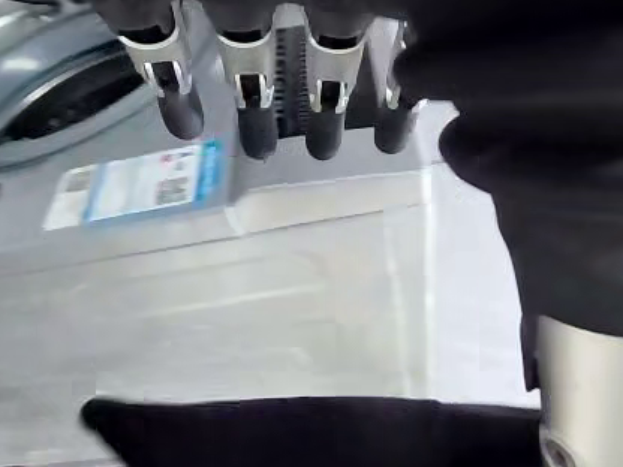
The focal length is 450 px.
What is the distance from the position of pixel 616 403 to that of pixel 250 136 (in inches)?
5.44

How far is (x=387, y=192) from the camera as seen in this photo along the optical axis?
0.273 meters

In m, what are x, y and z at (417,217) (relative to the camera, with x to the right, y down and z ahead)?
(0.069, -0.010, 0.292)

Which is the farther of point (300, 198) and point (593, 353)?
point (300, 198)

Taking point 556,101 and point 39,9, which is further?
point 39,9

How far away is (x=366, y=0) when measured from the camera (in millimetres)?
69

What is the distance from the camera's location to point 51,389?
0.456 m

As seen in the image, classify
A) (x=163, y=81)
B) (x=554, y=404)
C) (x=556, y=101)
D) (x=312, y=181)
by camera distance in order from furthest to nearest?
1. (x=312, y=181)
2. (x=163, y=81)
3. (x=554, y=404)
4. (x=556, y=101)

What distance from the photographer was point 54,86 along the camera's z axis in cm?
58.5

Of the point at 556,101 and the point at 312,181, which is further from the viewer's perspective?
the point at 312,181

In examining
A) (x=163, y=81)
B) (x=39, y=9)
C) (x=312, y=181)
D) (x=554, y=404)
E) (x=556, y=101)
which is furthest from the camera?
(x=39, y=9)

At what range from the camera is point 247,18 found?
0.096 metres

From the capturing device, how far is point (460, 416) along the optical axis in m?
0.142

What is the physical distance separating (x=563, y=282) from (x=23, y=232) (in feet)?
1.068

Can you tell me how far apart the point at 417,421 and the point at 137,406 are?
8.9 centimetres

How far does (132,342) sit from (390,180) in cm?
26.1

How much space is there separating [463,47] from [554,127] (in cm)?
1.7

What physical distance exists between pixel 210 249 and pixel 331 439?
0.606 ft

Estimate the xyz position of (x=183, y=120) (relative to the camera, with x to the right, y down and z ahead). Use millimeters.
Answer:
(-43, -38, 154)

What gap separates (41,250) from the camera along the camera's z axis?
0.993 feet

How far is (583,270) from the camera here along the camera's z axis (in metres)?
0.065

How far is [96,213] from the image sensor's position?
29.5 centimetres

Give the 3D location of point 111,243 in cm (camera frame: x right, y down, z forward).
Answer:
(-12.6, 0.6, 29.9)
